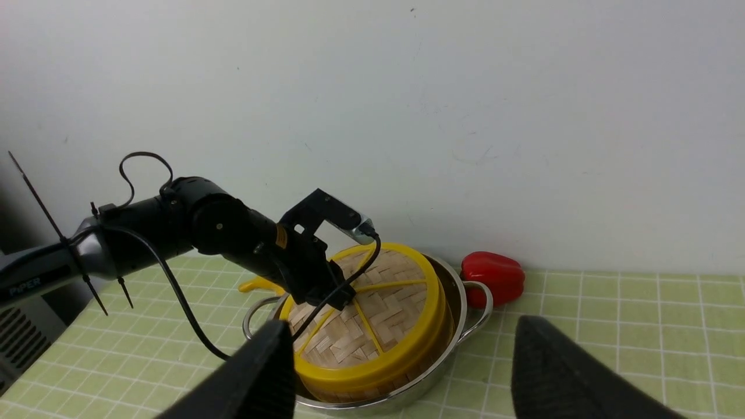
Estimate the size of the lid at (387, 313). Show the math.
Actual size ≈ 20.1 cm
Edges: (324, 382), (431, 267)
Size in pixels = √((431 - 324)² + (382 - 267)²) = 157 px
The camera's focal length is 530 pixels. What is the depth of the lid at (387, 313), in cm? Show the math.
Distance from the camera = focal length · actual size / size in pixels = 530 · 20.1 / 157 = 67.9 cm
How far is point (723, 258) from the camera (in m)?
0.682
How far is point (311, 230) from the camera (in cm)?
60.7
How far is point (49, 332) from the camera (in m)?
1.105
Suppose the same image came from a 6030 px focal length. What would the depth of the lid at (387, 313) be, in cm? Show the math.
Distance from the camera = focal length · actual size / size in pixels = 6030 · 20.1 / 157 = 772.0 cm
